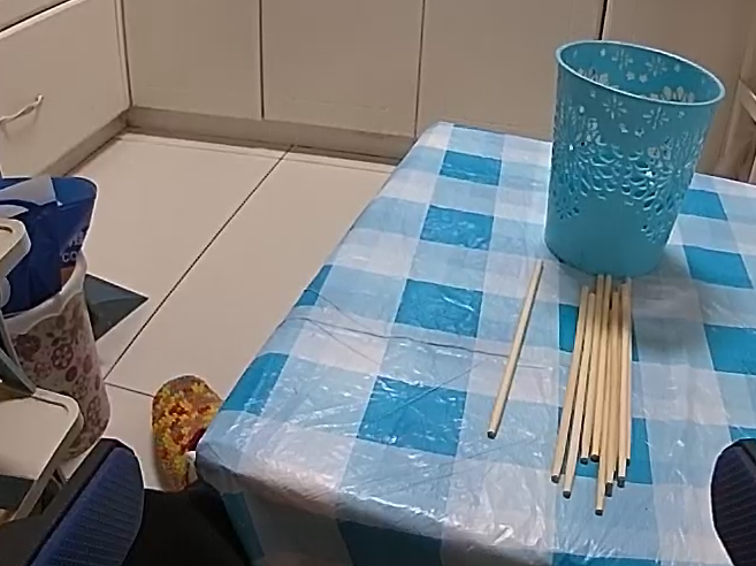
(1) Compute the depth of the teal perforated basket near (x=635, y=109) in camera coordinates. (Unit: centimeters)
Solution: 46.2
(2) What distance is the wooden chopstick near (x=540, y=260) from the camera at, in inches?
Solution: 22.0
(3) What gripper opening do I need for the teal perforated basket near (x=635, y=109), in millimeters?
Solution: 108
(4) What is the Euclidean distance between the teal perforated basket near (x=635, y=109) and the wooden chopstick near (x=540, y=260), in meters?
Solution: 0.152
